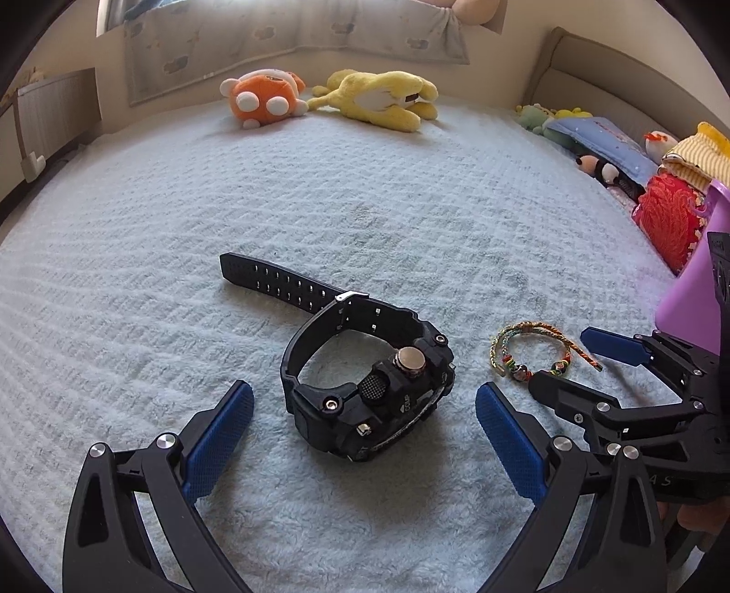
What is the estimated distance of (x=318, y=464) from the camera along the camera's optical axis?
9.7 centimetres

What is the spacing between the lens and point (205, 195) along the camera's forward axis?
0.678ft

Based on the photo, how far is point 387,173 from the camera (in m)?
0.26

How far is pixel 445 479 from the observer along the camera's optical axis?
0.10 metres

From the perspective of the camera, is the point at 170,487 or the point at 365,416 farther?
the point at 365,416

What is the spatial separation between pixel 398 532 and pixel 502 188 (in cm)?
34.5

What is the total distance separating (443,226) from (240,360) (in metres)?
0.18

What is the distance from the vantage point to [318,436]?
0.09 m

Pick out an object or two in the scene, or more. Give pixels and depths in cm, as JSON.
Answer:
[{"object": "fleece bedspread", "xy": [365, 205], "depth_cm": 21.5}, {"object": "chunky black watch", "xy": [372, 388], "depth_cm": 8.1}]

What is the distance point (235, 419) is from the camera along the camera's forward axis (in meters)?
0.09

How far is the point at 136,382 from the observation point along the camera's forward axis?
101mm

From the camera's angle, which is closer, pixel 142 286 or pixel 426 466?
pixel 426 466

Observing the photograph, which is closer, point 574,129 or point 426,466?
point 426,466

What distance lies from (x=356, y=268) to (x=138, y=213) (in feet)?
0.71

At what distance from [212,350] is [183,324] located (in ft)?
0.09

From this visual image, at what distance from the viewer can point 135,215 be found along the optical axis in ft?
0.60

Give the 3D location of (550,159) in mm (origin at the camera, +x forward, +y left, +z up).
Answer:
(493, -441, 347)

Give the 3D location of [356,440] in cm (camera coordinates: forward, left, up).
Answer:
(8.1, 0.3, -4.2)
